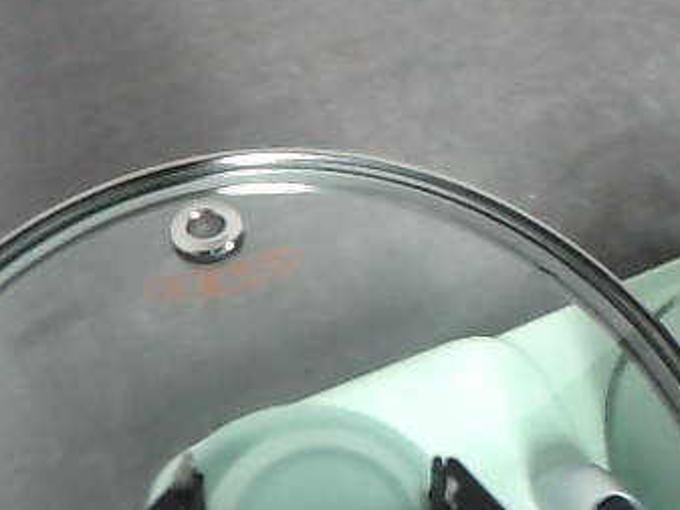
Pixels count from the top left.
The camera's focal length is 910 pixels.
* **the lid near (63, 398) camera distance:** 13.8 inches
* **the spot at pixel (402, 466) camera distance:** 4.3 inches
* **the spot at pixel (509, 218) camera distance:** 7.0 inches
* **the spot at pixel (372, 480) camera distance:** 4.3 inches
